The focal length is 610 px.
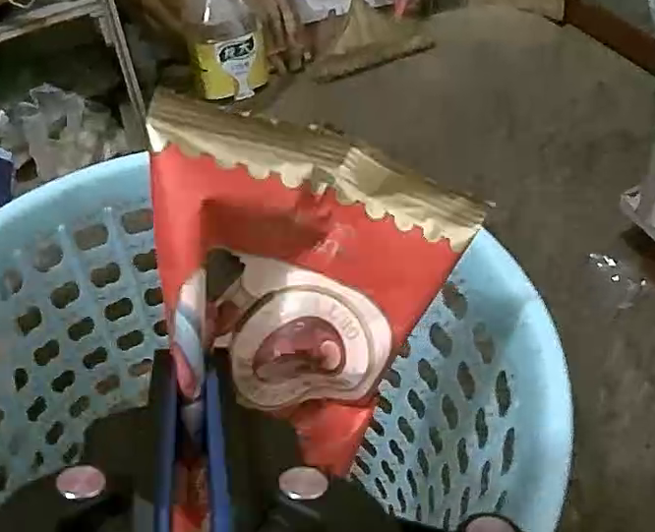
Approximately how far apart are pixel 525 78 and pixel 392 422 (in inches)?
47.44

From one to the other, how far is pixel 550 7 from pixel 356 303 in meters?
1.673

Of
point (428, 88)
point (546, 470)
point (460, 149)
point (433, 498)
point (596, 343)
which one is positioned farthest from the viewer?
point (428, 88)

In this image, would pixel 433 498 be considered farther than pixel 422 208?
Yes

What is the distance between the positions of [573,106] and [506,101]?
159mm

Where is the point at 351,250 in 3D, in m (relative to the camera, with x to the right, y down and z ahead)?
(0.005, -0.003, 0.118)

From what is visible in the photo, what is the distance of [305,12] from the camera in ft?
4.492

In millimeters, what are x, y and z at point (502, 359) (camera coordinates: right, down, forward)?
(63, 33, 209)

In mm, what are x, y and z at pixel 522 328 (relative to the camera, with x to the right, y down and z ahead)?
(66, 21, 195)

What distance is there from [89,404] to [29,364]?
5.4cm

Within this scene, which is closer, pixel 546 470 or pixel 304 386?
pixel 304 386

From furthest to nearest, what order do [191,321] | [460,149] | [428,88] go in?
[428,88] → [460,149] → [191,321]

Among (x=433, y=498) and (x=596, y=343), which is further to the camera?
(x=596, y=343)

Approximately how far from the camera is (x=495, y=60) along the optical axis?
137.8 centimetres

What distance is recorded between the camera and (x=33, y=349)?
10.45 inches

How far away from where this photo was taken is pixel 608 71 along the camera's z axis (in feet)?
4.344

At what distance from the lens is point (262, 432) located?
0.307 feet

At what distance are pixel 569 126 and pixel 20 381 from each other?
117.0 cm

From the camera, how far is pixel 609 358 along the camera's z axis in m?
0.775

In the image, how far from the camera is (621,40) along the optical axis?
53.33 inches

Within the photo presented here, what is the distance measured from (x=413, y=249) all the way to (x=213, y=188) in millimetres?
41

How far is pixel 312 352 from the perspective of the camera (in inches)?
4.86

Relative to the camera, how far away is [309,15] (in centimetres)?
137.5
